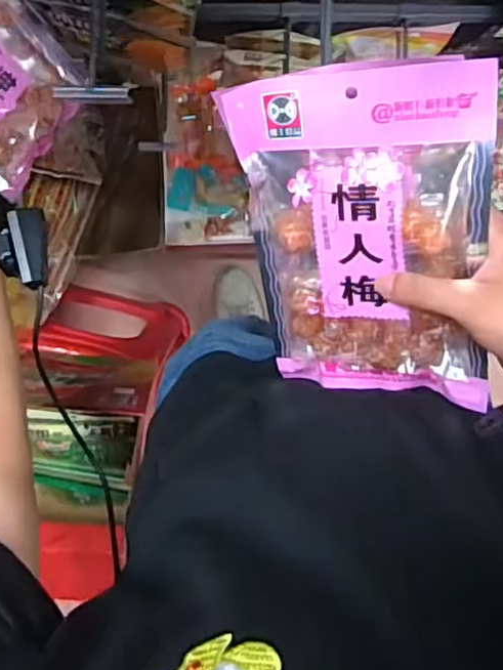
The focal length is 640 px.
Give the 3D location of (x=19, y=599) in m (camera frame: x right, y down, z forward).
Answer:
(-0.130, 0.146, 0.370)

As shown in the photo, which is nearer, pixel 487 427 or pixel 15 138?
pixel 487 427

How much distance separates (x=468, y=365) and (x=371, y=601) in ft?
0.715

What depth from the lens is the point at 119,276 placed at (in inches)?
56.97

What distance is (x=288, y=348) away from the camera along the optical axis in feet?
1.760

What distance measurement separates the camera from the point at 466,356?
483 mm

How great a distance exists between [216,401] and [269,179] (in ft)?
0.670

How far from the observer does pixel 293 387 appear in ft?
1.734

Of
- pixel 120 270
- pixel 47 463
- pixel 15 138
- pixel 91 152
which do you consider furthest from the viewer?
pixel 120 270

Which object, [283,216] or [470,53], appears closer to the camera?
[283,216]

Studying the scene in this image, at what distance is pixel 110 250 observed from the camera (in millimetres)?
1290

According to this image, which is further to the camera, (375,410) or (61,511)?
(61,511)

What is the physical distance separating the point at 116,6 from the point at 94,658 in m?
0.540

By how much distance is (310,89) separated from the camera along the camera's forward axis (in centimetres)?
40.4

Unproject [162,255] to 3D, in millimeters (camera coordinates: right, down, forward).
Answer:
(-209, -188, 1475)

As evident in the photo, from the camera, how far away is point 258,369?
0.580 metres

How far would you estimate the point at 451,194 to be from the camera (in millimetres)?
412

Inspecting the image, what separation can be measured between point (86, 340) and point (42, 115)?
53.3cm

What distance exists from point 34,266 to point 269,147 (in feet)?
0.776

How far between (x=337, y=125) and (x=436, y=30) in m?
0.592

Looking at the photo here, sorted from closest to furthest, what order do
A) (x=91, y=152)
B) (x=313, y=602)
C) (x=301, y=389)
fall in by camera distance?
(x=313, y=602), (x=301, y=389), (x=91, y=152)

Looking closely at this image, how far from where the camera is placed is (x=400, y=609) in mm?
319

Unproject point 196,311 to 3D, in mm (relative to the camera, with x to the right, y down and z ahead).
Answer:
(-133, -58, 1517)
